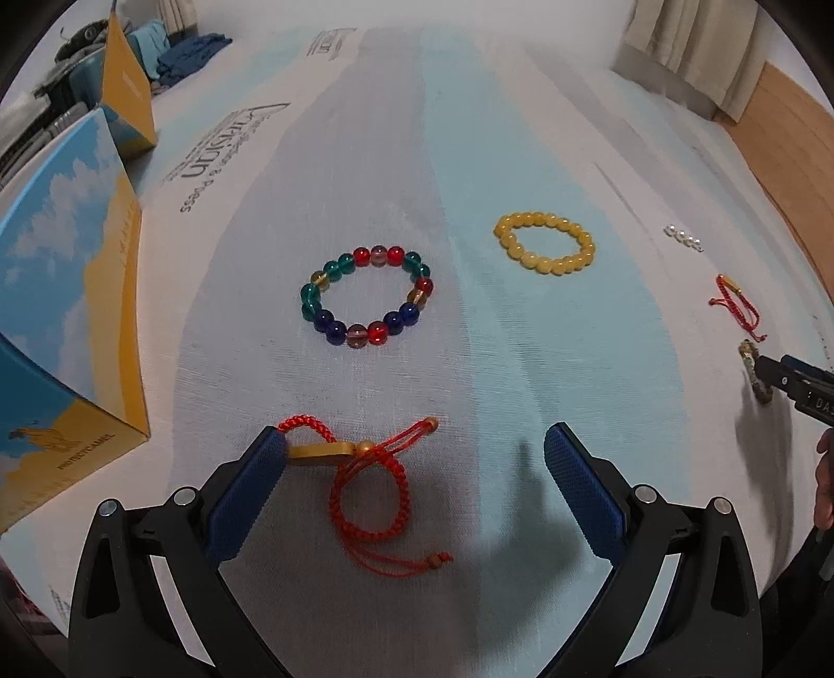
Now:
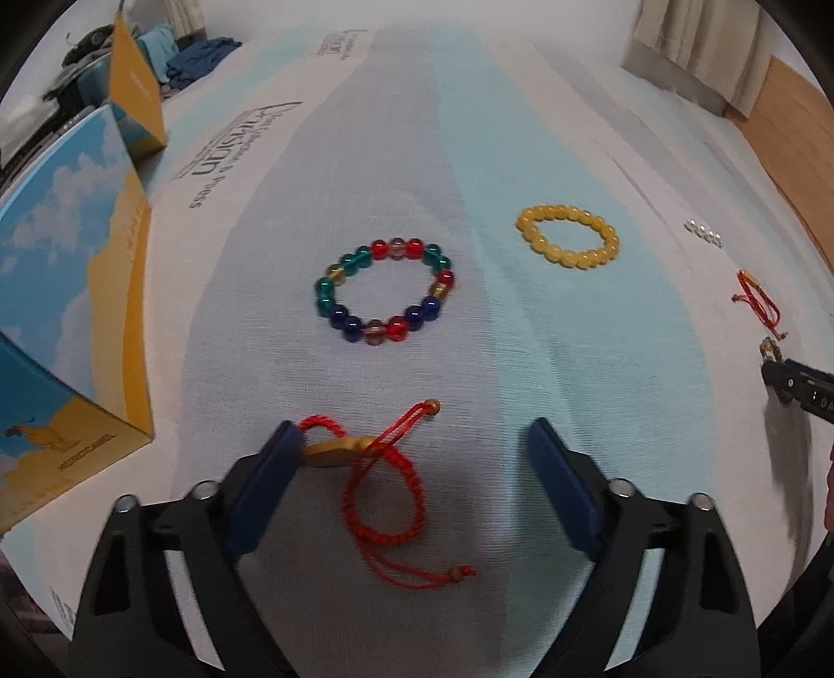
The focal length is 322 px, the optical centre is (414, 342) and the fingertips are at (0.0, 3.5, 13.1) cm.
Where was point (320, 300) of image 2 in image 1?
[306, 305]
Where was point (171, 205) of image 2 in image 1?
[162, 208]
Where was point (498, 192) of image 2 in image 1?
[478, 199]
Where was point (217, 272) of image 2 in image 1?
[208, 277]
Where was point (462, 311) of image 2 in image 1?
[439, 316]
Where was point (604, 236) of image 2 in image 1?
[581, 242]
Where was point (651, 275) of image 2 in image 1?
[627, 280]
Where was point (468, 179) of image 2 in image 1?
[449, 186]
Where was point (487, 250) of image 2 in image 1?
[464, 257]
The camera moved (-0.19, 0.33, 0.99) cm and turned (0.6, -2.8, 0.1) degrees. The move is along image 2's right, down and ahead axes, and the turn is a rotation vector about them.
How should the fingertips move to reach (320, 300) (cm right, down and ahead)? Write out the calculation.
Same point in image 1: (306, 305)
Lens distortion: small
Without the rotation = (306, 305) rotated by (-0.6, 2.8, -0.1) degrees = (323, 309)
Parallax in y = 309 − 300 = 9 px, too small to triangulate
Depth by eye ≈ 13.9 cm
Right of the camera ≈ -4.2 cm
Down from the camera ≈ -1.9 cm
Offset = (right, down, depth) − fingertips = (-4.2, -1.9, 13.9) − (0.0, 3.5, 13.1) = (-4.2, -5.4, 0.8) cm
Is that point where the fingertips would close? no
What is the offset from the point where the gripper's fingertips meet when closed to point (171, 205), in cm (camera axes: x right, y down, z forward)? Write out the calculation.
Same point in image 1: (162, 208)
Lens distortion: too large to triangulate
Depth by eye ≈ 19.4 cm
Right of the camera ≈ -20.5 cm
Down from the camera ≈ -11.6 cm
Offset = (right, down, depth) − fingertips = (-20.5, -11.6, 19.4) − (0.0, 3.5, 13.1) = (-20.5, -15.1, 6.3) cm
Is that point where the fingertips would close? no
